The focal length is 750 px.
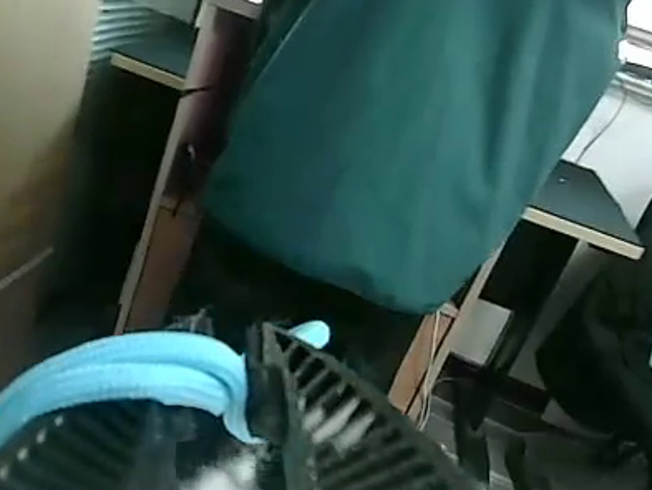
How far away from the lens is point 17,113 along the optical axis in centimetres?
127.4

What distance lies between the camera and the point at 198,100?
3.980 ft

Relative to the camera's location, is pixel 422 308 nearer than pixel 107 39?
Yes

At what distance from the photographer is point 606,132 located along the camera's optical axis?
2149 mm

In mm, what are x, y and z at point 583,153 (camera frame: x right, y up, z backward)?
(725, 259, -2171)

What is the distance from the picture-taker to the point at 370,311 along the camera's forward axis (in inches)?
43.51

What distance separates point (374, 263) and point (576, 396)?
126.0 cm

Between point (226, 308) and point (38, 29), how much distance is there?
57.9 cm

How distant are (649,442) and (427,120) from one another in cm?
125.5

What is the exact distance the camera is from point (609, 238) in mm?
1625

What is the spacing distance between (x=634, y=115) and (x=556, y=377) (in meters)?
0.753

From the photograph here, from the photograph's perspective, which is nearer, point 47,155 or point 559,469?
point 47,155

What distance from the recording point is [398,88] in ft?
3.010

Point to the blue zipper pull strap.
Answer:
[115,376]

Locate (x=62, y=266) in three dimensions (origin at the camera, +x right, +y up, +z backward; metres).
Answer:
(-0.619, -0.051, -1.715)

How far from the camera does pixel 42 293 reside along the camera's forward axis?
166.4 centimetres

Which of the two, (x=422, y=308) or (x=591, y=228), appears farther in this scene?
(x=591, y=228)

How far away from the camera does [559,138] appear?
983 mm
